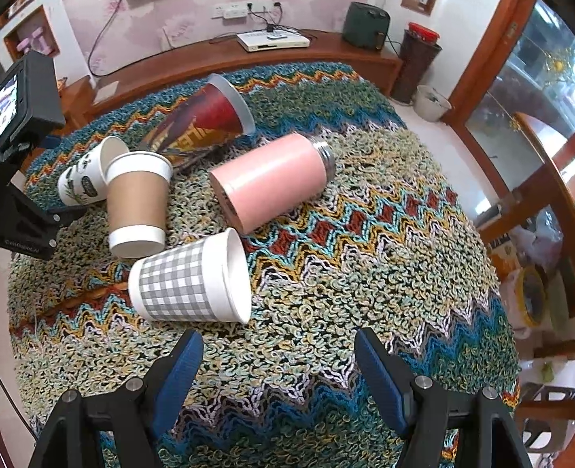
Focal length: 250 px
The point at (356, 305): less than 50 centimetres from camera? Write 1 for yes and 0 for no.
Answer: 1
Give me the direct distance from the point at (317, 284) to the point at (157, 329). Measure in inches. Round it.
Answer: Around 6 inches.
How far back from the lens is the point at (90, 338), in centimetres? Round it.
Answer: 18 centimetres from the camera.
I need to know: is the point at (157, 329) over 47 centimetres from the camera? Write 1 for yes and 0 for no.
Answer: 0
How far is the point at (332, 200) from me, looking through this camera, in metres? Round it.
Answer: Estimated at 0.26 metres.
